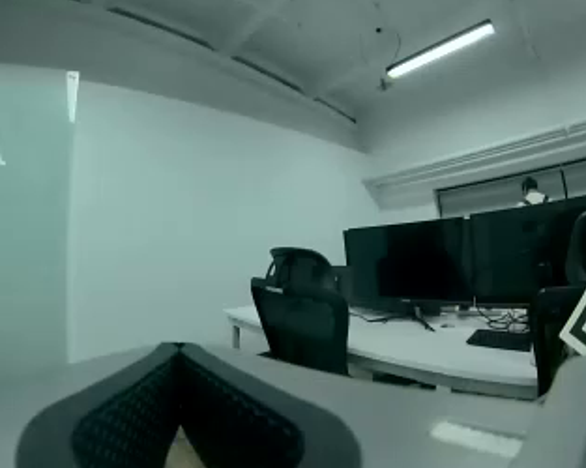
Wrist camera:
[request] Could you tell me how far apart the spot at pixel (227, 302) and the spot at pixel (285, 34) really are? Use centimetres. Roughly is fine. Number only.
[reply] 298
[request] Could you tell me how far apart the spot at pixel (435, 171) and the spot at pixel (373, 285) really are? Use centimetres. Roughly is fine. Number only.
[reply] 291
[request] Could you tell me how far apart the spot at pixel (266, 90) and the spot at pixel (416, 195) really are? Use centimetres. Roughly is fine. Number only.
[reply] 262
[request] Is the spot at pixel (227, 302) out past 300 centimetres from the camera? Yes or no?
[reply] No.
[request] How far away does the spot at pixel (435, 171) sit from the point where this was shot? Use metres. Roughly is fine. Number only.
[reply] 3.83
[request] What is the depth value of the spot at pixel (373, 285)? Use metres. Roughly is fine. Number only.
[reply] 1.56
